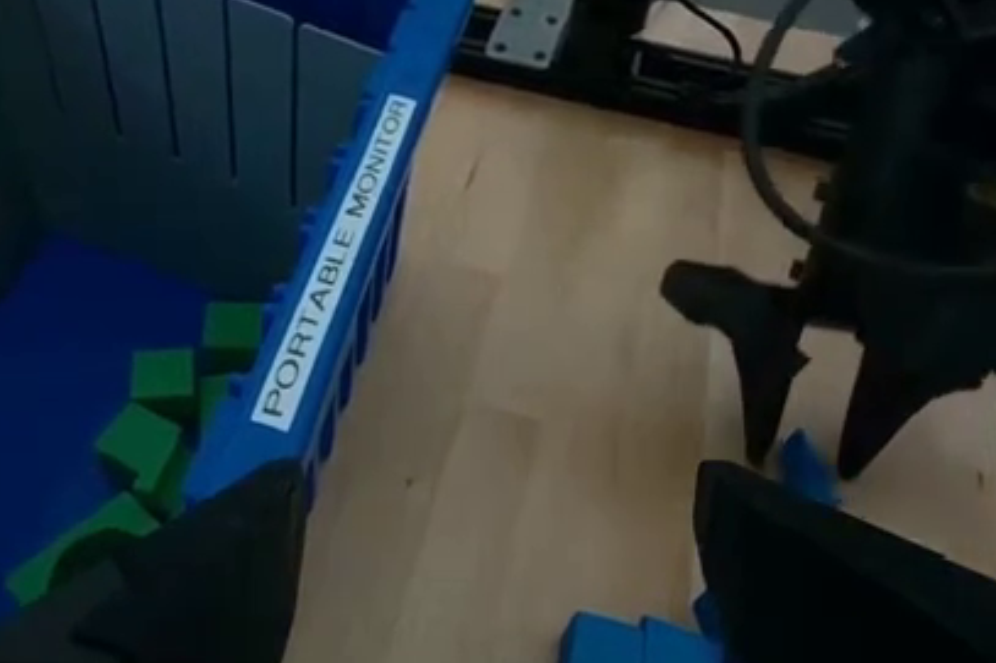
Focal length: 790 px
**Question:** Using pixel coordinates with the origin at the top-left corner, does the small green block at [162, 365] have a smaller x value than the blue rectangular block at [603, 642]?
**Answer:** yes

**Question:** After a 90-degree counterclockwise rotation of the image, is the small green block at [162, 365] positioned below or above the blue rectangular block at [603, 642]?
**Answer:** below

